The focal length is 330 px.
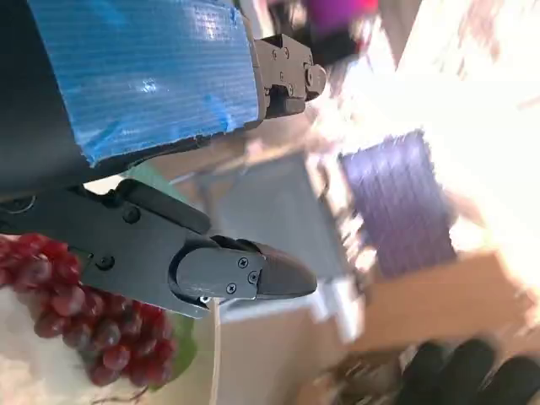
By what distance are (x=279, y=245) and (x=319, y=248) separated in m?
0.16

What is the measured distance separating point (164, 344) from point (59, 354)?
75 millimetres

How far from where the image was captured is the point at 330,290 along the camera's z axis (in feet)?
4.40

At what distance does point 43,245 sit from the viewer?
227mm

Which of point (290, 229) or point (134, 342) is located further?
point (290, 229)

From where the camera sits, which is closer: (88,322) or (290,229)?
(88,322)

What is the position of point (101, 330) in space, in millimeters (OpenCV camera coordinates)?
(-118, 88, 231)

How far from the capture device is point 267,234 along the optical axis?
133.8cm

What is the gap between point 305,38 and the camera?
1.86m

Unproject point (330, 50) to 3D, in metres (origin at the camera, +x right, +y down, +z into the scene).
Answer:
(0.349, -0.877, 1.870)

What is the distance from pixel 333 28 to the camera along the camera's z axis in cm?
183.7

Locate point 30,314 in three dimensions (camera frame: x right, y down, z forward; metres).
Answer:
(-0.168, 0.077, 0.230)

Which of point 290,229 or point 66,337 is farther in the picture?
point 290,229

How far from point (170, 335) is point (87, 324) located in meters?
0.07

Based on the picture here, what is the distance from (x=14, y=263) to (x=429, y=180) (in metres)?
1.35

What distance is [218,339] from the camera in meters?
0.35

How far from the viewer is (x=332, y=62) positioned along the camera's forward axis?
1883mm

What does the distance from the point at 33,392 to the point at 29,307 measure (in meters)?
0.06

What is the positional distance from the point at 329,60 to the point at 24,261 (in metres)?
1.95

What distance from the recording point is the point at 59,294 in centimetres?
21.5

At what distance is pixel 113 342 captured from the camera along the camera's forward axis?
0.768 ft
